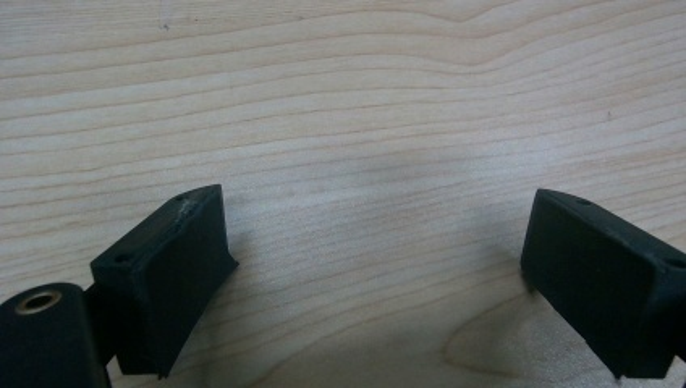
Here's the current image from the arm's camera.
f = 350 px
Input: Work out whether point (471, 272) or point (567, 60) is the more distant one.
Output: point (567, 60)
Input: I need to know which of point (444, 28) and point (267, 172) is farther from the camera.
Output: point (444, 28)
Input: I'm trying to tell which is farther from the camera, point (292, 75) or point (500, 278).
Output: point (292, 75)
Input: For this image, determine the depth of point (584, 193). Give it in inches. Just the number.
Output: 4.3
Input: Straight-line distance, point (267, 172) to point (292, 75)? Give it in inches. Just the number.
Output: 1.7
Input: How far does point (444, 28) sit from point (567, 60)? Give it in inches. Just the number.
Output: 1.9
